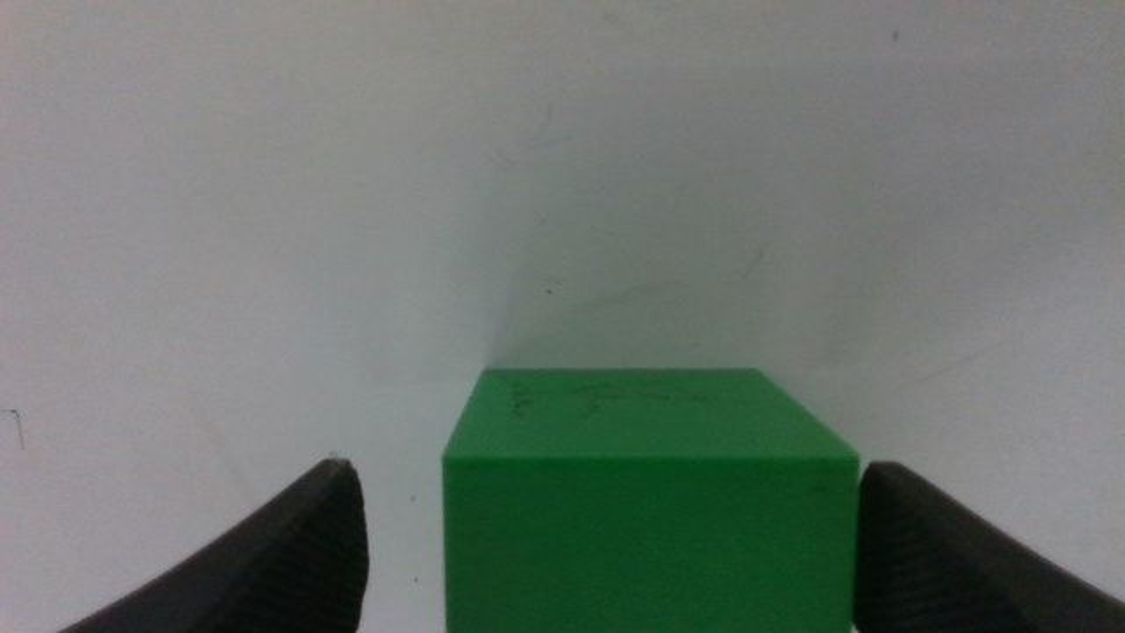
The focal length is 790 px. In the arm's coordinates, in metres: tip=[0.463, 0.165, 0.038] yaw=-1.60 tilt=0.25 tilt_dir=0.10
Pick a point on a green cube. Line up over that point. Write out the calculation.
Green cube: at (651, 484)
Going straight down, the gripper lands at: (607, 527)
Error right in the picture ≈ 0.006 m
Error up in the picture ≈ 0.012 m
Picture right, in the arm's axes = (cos(yaw), sin(yaw)) = (cos(-1.60), sin(-1.60)) = (-0.029, -1.000)
Picture up, in the arm's axes = (-sin(yaw), cos(yaw)) = (1.000, -0.029)
Move = error right × picture right + error up × picture up = 0.006 × (-0.029, -1.000) + 0.012 × (1.000, -0.029) = (0.012, -0.006) m
Goal = tip + move = (0.463, 0.165) + (0.012, -0.006) = (0.475, 0.159) m
Distance to move = √(0.012² + (-0.006)²) = 0.013 m
Lined up before moving (within 0.02 m)? 0.013 < 0.02, so yes
